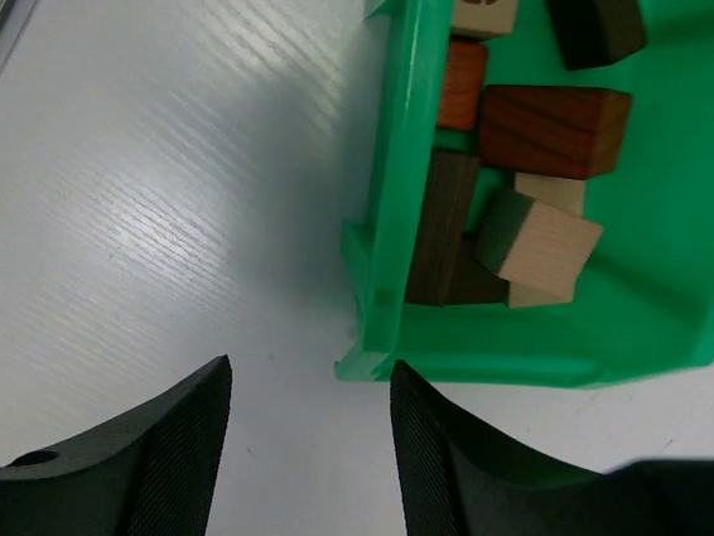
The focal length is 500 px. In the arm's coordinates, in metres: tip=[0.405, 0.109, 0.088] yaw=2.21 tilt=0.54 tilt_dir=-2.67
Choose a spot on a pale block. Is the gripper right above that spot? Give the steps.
Pale block: at (482, 19)
Going straight down, the gripper lands at: (298, 285)
Error right in the picture ≈ 0.059 m
Error up in the picture ≈ 0.101 m
Picture right, in the arm's axes = (cos(yaw), sin(yaw)) = (cos(2.21), sin(2.21)) = (-0.597, 0.803)
Picture up, in the arm's axes = (-sin(yaw), cos(yaw)) = (-0.803, -0.597)
Move = error right × picture right + error up × picture up = 0.059 × (-0.597, 0.803) + 0.101 × (-0.803, -0.597) = (-0.116, -0.013) m
Target = tip + move = (0.405, 0.109) + (-0.116, -0.013) = (0.289, 0.096) m
Length of the move = √((-0.116)² + (-0.013)²) = 0.117 m
Lined up (within 0.02 m)? 0.117 ≥ 0.02, so no
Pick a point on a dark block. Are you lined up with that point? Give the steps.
Dark block: at (599, 32)
Going straight down, the gripper lands at: (298, 285)
Error right in the picture ≈ 0.101 m
Error up in the picture ≈ 0.099 m
Picture right, in the arm's axes = (cos(yaw), sin(yaw)) = (cos(2.21), sin(2.21)) = (-0.597, 0.803)
Picture up, in the arm's axes = (-sin(yaw), cos(yaw)) = (-0.803, -0.597)
Move = error right × picture right + error up × picture up = 0.101 × (-0.597, 0.803) + 0.099 × (-0.803, -0.597) = (-0.140, 0.022) m
Target = tip + move = (0.405, 0.109) + (-0.140, 0.022) = (0.265, 0.131) m
Length of the move = √((-0.140)² + 0.022²) = 0.142 m
Lined up (within 0.02 m)? 0.142 ≥ 0.02, so no
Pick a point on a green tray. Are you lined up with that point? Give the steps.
Green tray: at (650, 312)
Going straight down, the gripper lands at: (298, 285)
Error right in the picture ≈ 0.126 m
Error up in the picture ≈ 0.006 m (as if seen from straight overhead; perspective puts the point's pixel below the landing spot)
Picture right, in the arm's axes = (cos(yaw), sin(yaw)) = (cos(2.21), sin(2.21)) = (-0.597, 0.803)
Picture up, in the arm's axes = (-sin(yaw), cos(yaw)) = (-0.803, -0.597)
Move = error right × picture right + error up × picture up = 0.126 × (-0.597, 0.803) + 0.006 × (-0.803, -0.597) = (-0.080, 0.098) m
Target = tip + move = (0.405, 0.109) + (-0.080, 0.098) = (0.325, 0.207) m
Length of the move = √((-0.080)² + 0.098²) = 0.127 m
Lined up (within 0.02 m)? 0.127 ≥ 0.02, so no
